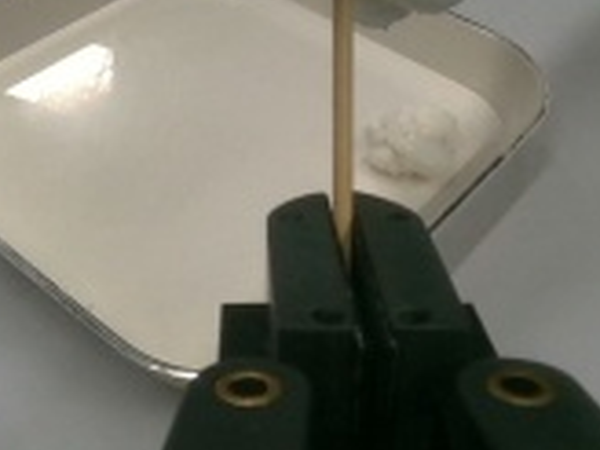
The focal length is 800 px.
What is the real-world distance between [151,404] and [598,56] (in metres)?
0.192

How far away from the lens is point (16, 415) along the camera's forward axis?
6.42 inches

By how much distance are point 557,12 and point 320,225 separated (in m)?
0.222

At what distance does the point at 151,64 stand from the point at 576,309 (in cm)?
14.1

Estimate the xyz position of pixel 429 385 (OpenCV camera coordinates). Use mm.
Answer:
(12, 15, 75)

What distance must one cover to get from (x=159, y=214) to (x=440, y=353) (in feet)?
0.450

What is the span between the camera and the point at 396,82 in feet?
0.813

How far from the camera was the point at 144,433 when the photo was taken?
163 mm

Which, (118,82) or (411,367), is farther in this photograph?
(118,82)

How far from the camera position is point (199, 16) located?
26.3 centimetres

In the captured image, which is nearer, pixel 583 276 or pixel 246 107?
pixel 583 276

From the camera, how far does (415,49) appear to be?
0.254 metres

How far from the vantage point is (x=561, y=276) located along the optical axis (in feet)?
0.665

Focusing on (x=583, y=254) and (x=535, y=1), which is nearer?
(x=583, y=254)

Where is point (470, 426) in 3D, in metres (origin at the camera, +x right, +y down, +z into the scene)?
(0.013, 0.016, 0.064)

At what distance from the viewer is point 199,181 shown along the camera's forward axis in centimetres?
21.1

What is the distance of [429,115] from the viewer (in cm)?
22.1
